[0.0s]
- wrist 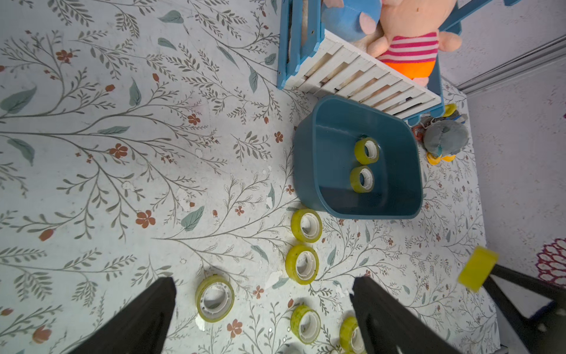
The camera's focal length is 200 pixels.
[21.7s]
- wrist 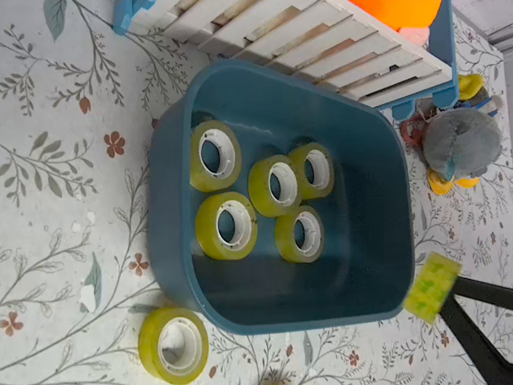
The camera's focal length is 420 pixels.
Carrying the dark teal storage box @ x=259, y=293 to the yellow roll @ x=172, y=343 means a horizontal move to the left in the frame.
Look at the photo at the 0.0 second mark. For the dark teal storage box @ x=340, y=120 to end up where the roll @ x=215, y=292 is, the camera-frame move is 0.193 meters to the left, 0.226 meters down and 0.108 meters back.
